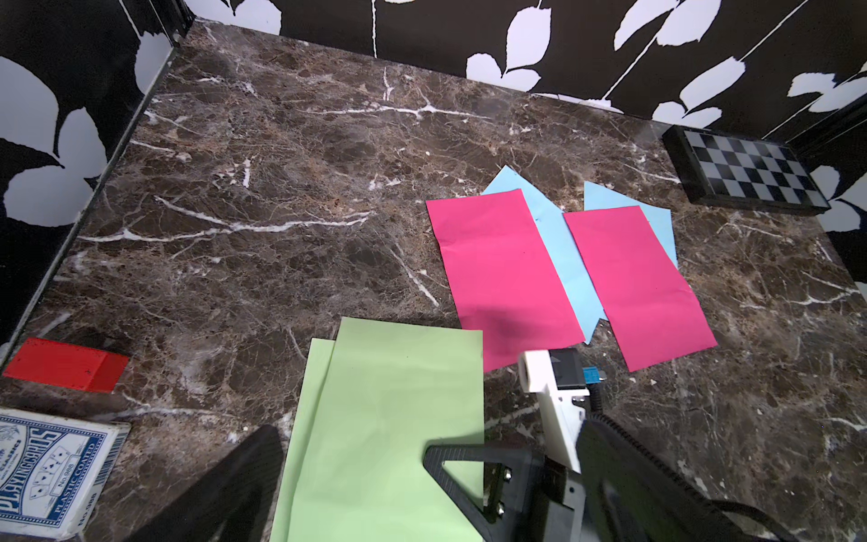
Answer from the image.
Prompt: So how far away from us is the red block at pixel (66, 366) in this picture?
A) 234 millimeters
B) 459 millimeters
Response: A

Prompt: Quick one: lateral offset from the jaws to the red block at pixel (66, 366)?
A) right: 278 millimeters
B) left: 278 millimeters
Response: B

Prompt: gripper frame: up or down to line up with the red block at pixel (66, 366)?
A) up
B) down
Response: B

